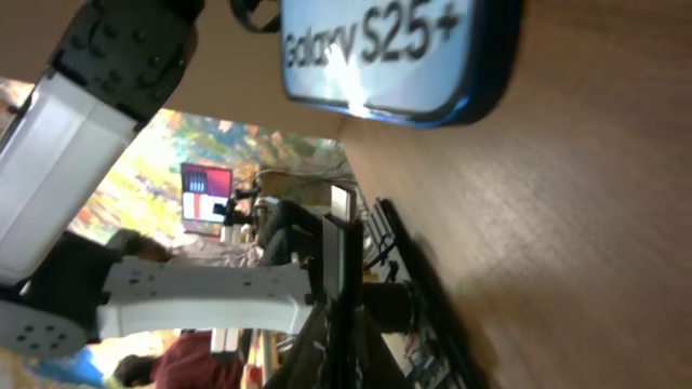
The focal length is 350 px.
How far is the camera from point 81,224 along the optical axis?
8.034 feet

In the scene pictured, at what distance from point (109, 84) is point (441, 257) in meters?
0.38

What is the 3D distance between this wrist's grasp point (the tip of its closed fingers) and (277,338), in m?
1.62

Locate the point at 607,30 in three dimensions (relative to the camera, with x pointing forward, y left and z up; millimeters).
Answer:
(270, -205, 126)

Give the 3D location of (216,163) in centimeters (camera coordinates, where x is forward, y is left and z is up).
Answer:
(245.5, 88.3, 20.8)

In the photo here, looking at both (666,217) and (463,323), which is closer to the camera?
(666,217)

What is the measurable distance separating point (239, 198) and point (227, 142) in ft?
1.56

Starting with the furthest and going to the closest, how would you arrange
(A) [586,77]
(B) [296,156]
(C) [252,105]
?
1. (B) [296,156]
2. (C) [252,105]
3. (A) [586,77]

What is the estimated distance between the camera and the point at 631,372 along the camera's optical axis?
233 mm

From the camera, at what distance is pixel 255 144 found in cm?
245.7

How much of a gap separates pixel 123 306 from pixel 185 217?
2298 millimetres

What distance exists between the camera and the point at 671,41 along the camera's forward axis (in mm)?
230

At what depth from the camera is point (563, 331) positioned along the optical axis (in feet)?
0.92

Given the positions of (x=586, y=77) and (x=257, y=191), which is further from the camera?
(x=257, y=191)

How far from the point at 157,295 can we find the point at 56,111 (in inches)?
7.32

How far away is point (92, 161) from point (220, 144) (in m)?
2.29

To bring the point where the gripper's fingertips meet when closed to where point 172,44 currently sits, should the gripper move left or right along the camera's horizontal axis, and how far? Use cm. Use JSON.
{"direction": "left", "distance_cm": 9.6}

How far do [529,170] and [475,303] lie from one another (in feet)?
0.50

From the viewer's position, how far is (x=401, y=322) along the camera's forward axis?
43.3 cm

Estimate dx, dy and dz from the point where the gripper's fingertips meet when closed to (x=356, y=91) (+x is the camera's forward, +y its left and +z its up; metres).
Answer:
(-0.029, -0.003, 0.054)

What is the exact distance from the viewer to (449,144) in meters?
0.45

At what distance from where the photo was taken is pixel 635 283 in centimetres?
23.6

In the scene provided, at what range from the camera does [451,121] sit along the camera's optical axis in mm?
47

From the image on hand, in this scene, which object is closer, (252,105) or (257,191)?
(252,105)

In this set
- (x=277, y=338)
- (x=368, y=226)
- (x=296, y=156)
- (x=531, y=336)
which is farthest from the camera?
(x=296, y=156)

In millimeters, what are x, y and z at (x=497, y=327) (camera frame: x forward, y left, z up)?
(344, -153, -133)

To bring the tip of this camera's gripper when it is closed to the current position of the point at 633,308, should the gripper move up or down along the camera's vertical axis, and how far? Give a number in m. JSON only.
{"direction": "down", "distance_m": 0.043}
